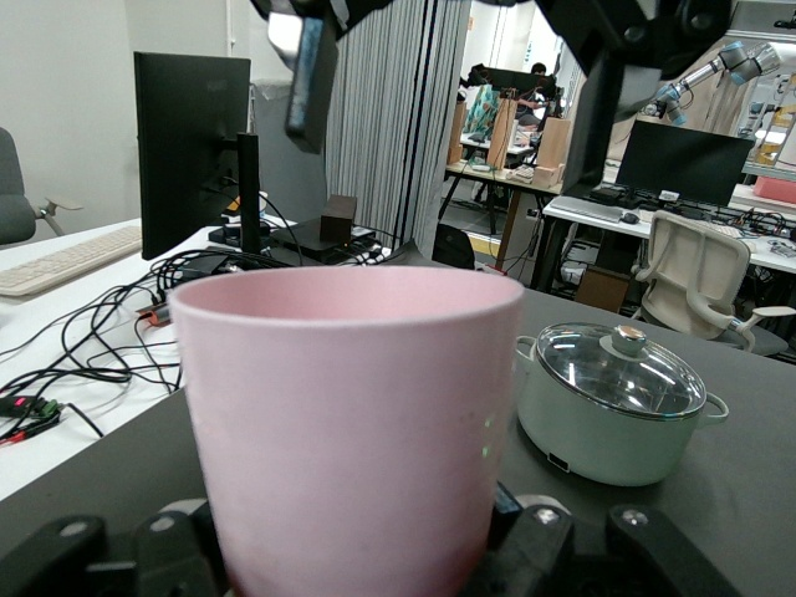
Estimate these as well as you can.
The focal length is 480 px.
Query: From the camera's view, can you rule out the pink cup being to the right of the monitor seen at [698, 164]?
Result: yes
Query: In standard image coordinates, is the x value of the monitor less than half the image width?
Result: no
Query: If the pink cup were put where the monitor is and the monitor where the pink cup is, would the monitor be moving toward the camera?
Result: yes
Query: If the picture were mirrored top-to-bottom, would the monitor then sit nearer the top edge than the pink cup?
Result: no
